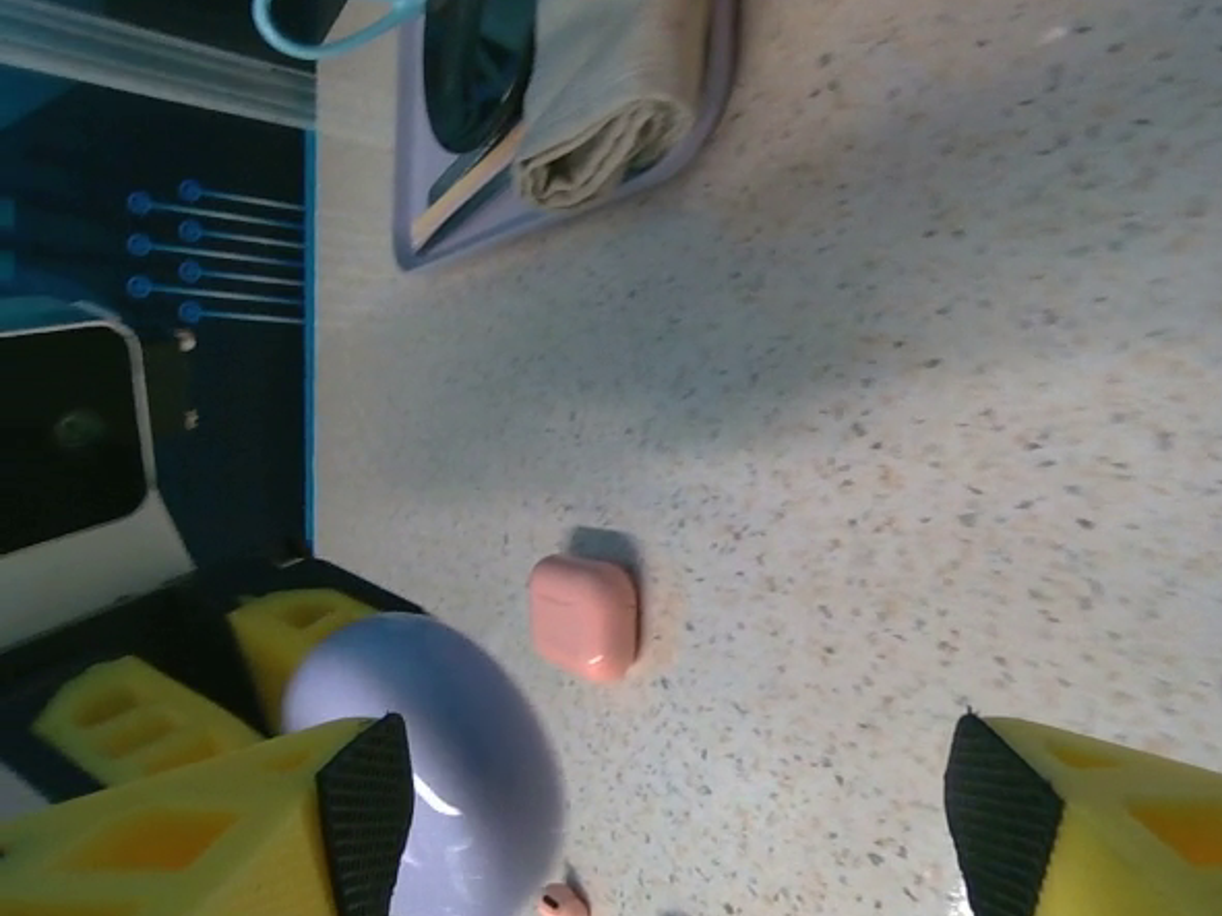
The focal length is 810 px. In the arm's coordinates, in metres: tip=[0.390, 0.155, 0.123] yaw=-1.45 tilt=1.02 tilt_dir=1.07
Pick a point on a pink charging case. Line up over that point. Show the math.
Pink charging case: at (582, 598)
Going straight down, the gripper lands at: (1133, 648)
Offset right in the picture: about -0.184 m
Offset up in the picture: about -0.004 m
Picture right, in the arm's axes = (cos(yaw), sin(yaw)) = (cos(-1.45), sin(-1.45)) = (0.121, -0.993)
Picture up, in the arm's axes = (-sin(yaw), cos(yaw)) = (0.993, 0.121)
Move = offset right * picture right + offset up * picture up = -0.184 * (0.121, -0.993) + (-0.004) * (0.993, 0.121) = (-0.026, 0.182) m
Goal = tip + move = (0.390, 0.155) + (-0.026, 0.182) = (0.364, 0.337) m
Length of the move = sqrt((-0.026)^2 + 0.182^2) = 0.184 m
Lined up before the move (within 0.02 m)? 0.184 >= 0.02, so no
